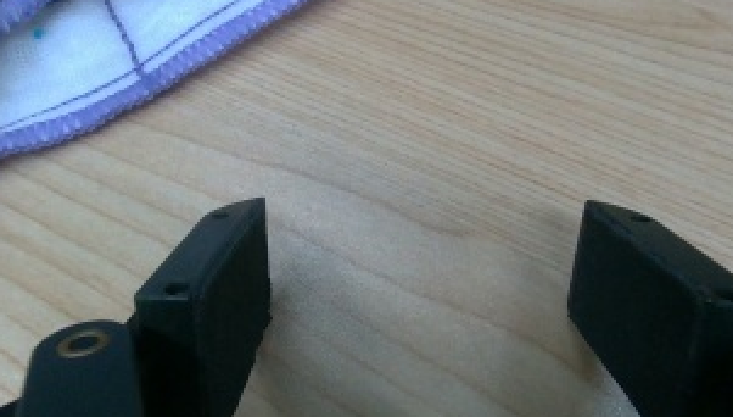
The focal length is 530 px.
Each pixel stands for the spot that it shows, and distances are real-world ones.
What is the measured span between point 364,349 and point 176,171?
60mm

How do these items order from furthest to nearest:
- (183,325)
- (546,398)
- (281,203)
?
(281,203) → (546,398) → (183,325)

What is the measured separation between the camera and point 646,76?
0.447 ft

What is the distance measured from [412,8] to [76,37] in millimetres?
90

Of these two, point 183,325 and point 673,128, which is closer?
point 183,325

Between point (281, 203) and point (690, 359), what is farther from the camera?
point (281, 203)

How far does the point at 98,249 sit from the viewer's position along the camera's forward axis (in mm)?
113

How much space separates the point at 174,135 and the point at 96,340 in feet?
0.250

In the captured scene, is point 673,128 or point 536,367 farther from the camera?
point 673,128

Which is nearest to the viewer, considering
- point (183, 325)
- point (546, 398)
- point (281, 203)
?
point (183, 325)

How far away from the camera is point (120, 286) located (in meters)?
0.109

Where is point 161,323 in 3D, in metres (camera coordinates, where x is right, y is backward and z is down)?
(-0.024, -0.062, 0.013)

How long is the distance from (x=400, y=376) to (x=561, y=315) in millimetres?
34

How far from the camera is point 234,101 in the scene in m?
0.133

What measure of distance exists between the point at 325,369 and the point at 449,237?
38mm

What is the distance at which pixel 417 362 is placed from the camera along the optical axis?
0.100 metres

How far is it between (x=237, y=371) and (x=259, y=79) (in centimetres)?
8.4

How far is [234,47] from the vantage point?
0.143 m

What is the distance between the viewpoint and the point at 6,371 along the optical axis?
0.100 m

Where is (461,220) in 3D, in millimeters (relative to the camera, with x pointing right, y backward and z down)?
(21, -115, 3)

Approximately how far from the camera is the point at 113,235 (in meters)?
0.115

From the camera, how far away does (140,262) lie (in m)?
0.111

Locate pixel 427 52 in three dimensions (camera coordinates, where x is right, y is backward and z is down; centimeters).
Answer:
(1.6, -14.1, -4.1)
